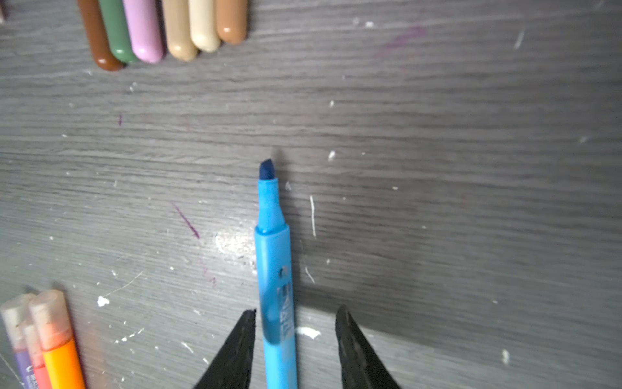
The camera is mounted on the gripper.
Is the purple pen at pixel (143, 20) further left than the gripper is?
Yes
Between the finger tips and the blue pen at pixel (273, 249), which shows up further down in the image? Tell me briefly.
In the image, the finger tips appear further down.
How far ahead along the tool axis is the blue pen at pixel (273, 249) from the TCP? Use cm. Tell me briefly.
Roughly 0.6 cm ahead of the tips.
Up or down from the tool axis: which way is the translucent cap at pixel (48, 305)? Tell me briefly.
It's down in the gripper's frame.
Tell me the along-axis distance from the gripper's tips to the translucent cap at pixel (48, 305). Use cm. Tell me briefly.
Approx. 3.8 cm.
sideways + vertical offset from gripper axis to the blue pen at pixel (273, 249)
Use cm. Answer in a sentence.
The gripper should go 0.9 cm to the left and 3.2 cm up.
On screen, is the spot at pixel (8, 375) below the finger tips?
Yes.
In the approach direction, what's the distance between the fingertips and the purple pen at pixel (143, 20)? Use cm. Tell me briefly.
Close to 3.8 cm.
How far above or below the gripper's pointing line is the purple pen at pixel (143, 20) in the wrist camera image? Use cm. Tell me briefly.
Moving 10.6 cm up aligns it.
